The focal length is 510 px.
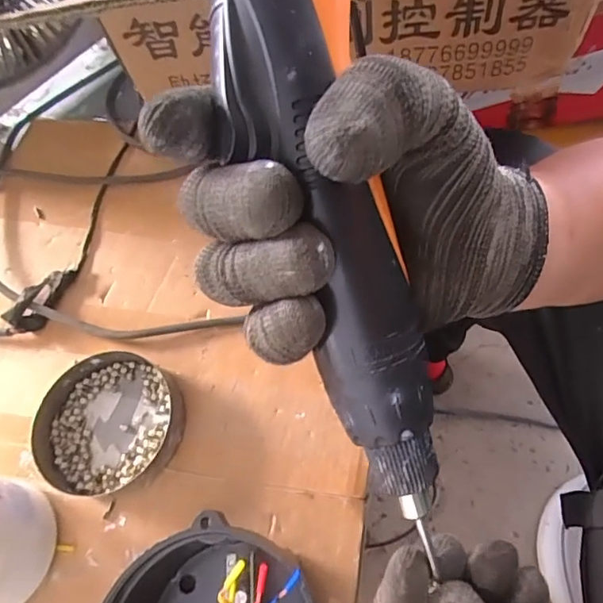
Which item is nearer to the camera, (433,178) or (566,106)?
(433,178)

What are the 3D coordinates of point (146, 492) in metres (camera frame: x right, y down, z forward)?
(-0.114, 0.142, 0.406)

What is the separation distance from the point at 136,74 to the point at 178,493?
0.39 m

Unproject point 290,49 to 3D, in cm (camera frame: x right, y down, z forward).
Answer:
(-0.3, -7.6, 14.9)

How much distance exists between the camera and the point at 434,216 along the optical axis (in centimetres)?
17.9

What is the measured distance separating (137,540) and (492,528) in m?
0.68

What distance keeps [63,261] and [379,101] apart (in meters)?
0.45

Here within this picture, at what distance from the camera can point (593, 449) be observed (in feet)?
1.53

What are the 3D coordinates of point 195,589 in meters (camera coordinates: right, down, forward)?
(-0.068, 0.190, 0.359)

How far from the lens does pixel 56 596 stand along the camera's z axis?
38.8 centimetres

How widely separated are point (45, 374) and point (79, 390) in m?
0.04

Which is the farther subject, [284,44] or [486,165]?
[486,165]

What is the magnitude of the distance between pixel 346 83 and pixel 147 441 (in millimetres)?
350

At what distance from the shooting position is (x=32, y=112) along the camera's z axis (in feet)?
1.97

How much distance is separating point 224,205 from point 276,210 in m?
0.02

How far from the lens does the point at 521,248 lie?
21.1cm

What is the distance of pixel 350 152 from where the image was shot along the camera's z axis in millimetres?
134

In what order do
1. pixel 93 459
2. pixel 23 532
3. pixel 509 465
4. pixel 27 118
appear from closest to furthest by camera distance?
pixel 23 532 → pixel 93 459 → pixel 27 118 → pixel 509 465

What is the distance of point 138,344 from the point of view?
454mm

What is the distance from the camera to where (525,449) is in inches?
34.49

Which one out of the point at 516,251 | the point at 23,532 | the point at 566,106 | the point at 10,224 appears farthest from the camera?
the point at 566,106

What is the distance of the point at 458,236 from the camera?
0.609ft

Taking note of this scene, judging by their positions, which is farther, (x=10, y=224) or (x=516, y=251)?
(x=10, y=224)
